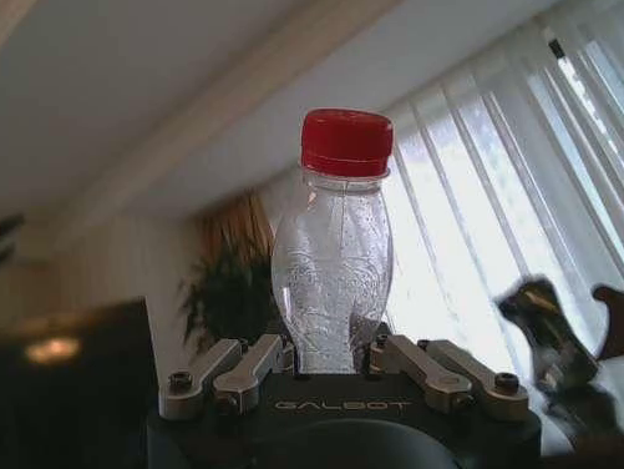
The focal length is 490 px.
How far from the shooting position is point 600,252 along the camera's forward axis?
7.020ft

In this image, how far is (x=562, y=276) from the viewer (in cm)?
221.8

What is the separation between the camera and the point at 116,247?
9.233ft

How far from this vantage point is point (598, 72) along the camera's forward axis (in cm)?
222.4
